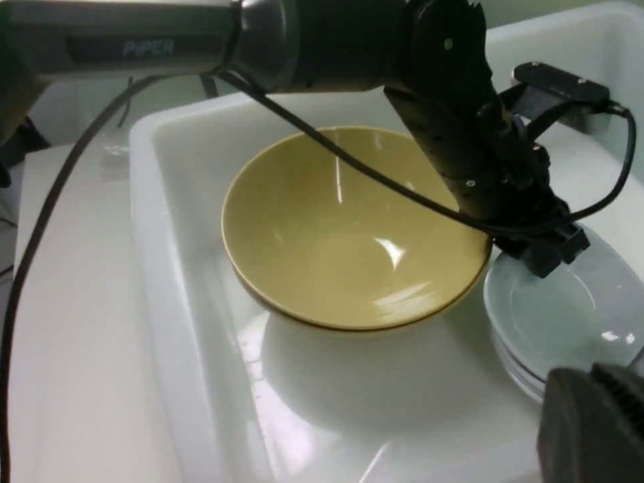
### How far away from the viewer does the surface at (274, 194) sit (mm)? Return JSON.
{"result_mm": 546}

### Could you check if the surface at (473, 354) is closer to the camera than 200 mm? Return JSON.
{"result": false}

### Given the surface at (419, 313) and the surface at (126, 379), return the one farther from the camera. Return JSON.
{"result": "surface at (126, 379)"}

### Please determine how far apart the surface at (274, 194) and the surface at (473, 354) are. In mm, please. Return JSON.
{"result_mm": 221}

